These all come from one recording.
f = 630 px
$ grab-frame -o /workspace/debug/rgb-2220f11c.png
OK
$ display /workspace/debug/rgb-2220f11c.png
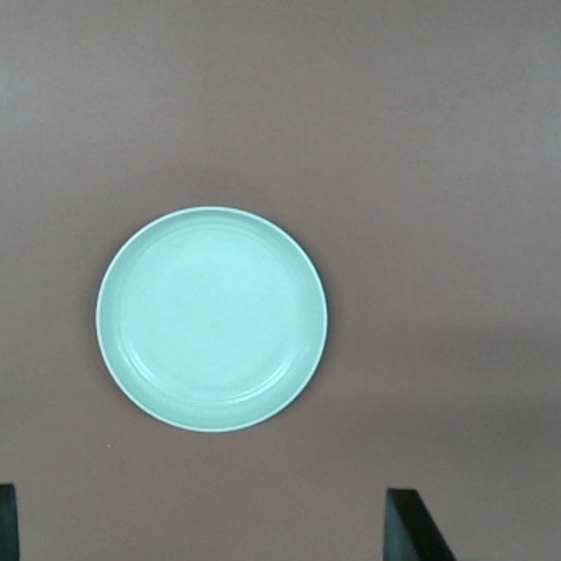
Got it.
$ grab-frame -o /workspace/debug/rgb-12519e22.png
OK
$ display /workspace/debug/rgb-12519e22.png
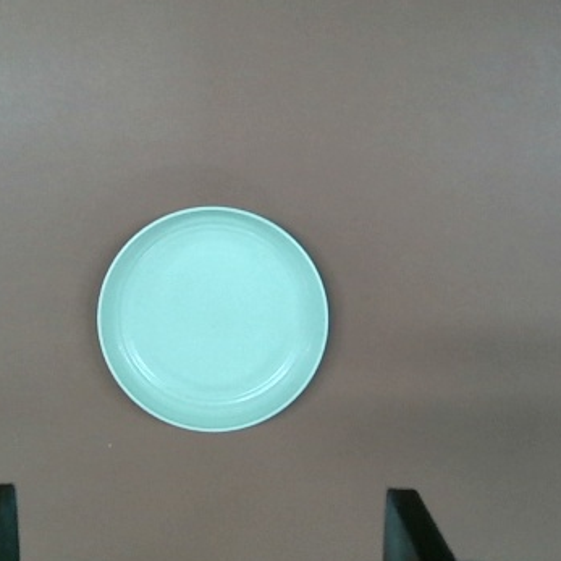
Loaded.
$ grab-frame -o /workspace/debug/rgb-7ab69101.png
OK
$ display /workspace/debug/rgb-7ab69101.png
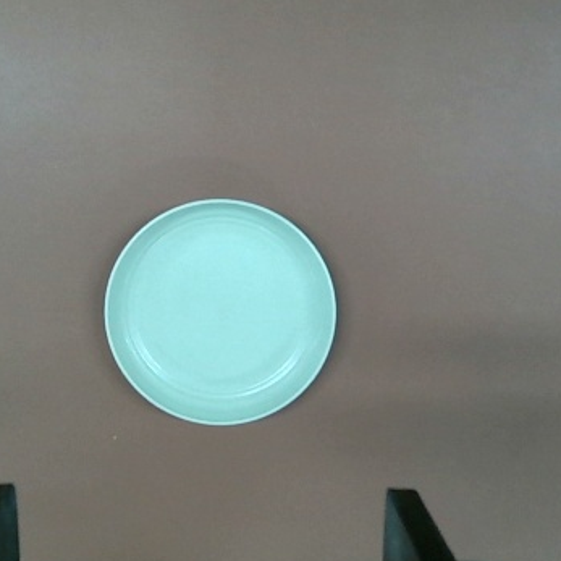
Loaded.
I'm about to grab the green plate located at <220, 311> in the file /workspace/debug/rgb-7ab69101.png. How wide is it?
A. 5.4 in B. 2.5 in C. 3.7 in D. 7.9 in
D. 7.9 in
